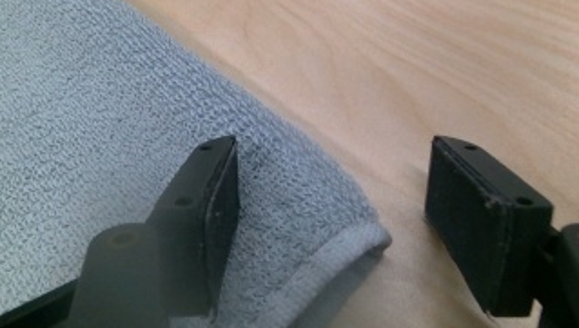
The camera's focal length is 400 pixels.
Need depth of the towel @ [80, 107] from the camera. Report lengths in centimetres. around 13.7cm
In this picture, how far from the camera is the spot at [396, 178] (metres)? around 0.121m
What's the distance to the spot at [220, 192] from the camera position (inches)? around 3.2in
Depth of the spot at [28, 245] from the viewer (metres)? around 0.109m
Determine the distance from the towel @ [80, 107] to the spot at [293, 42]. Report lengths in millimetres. around 79mm
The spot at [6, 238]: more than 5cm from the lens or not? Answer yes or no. yes
